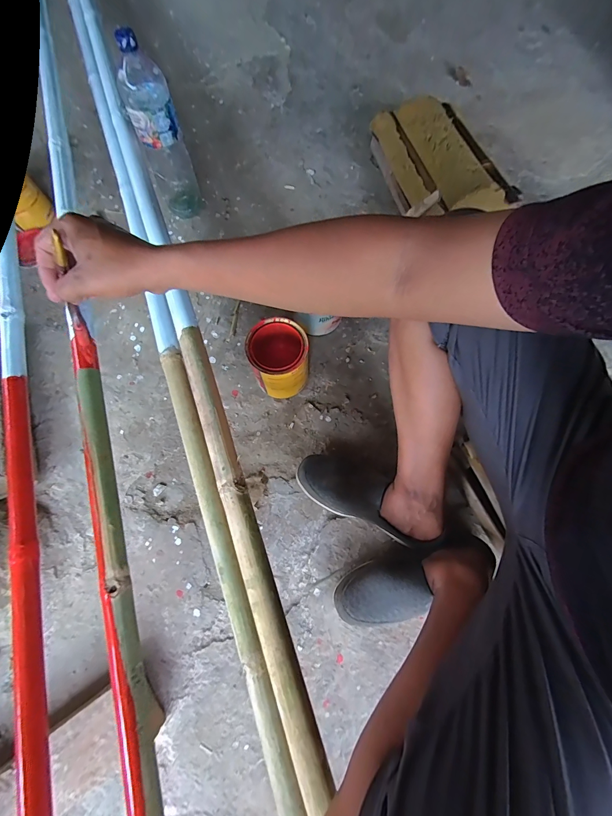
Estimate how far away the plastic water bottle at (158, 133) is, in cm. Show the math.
Edges: (122, 26), (186, 218)
Physical span ~ 41.8 cm
Span in pixels = sqrt((186 - 122)**2 + (218 - 26)**2) = 202 px
Focal length ~ 330 px
Depth = focal length * physical span / span in pixels = 330 * 41.8 / 202 = 68.3 cm
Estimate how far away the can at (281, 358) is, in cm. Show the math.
Edges: (277, 317), (278, 400)
Physical span ~ 16.0 cm
Span in pixels = sqrt((278 - 277)**2 + (400 - 317)**2) = 83 px
Depth = focal length * physical span / span in pixels = 330 * 16.0 / 83 = 63.6 cm
